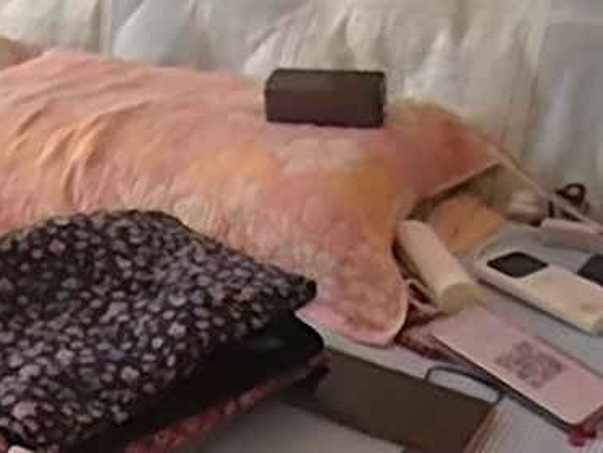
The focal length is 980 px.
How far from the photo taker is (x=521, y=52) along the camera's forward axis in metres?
1.184

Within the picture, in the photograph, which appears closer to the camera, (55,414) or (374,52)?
(55,414)

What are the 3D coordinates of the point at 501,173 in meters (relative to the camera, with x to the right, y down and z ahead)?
(0.238, -0.062, 1.173)

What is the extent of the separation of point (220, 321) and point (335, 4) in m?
0.674

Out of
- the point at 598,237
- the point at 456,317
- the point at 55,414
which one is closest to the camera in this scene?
the point at 55,414

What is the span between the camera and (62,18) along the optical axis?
4.743ft

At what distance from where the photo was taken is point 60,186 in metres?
1.026

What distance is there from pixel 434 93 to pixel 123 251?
58.1 cm

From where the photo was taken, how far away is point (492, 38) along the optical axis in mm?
1203

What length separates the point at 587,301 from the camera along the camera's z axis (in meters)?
0.922

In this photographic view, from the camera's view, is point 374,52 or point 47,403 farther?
point 374,52

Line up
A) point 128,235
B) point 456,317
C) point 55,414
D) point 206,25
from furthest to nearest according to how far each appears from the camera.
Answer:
1. point 206,25
2. point 456,317
3. point 128,235
4. point 55,414

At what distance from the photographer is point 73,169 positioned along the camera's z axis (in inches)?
40.37

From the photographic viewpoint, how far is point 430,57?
1236 millimetres

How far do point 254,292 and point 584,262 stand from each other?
448 mm

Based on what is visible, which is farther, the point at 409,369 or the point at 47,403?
the point at 409,369

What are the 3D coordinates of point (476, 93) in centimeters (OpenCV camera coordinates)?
(21.0, -16.1, 119.5)

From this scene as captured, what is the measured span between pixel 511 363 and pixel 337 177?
0.257m

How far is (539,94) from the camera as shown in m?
1.178

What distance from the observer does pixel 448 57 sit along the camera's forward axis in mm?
1229

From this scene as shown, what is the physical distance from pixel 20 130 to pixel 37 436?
557mm

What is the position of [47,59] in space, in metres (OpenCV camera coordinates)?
(-0.338, -0.223, 1.305)

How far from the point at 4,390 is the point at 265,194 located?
1.269ft
